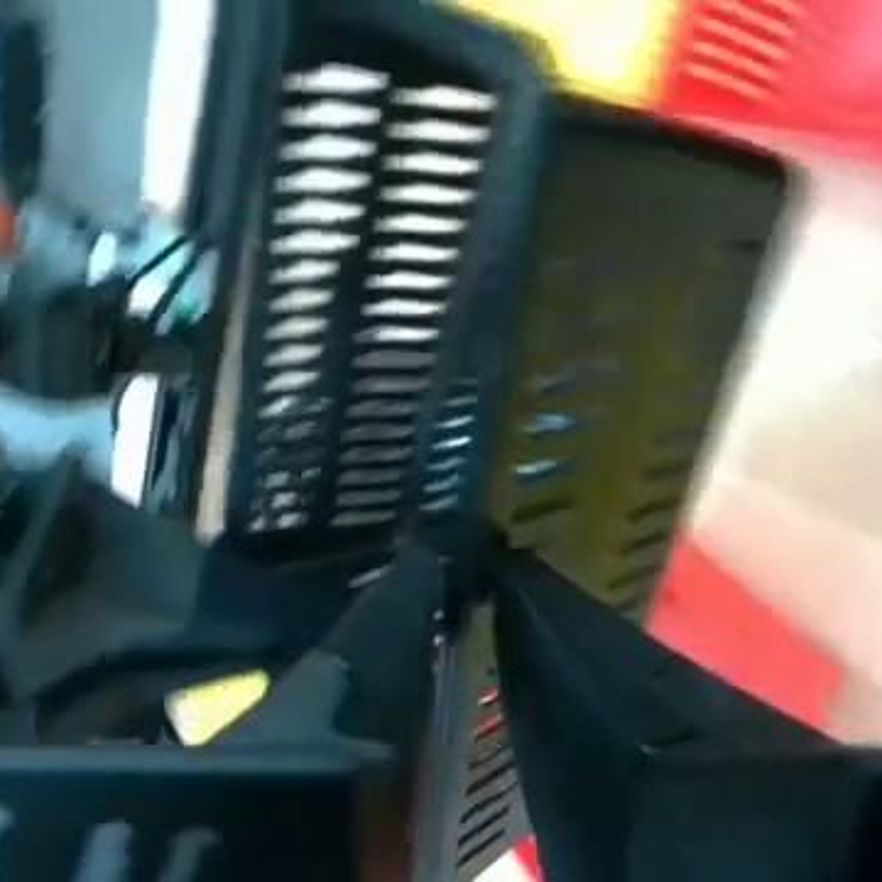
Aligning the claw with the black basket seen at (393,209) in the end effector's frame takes 0.9 cm left and 4.4 cm up.
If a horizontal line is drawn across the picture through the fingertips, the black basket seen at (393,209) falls above it.
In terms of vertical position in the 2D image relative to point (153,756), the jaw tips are further up.
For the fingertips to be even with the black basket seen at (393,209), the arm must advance 7.3 cm.
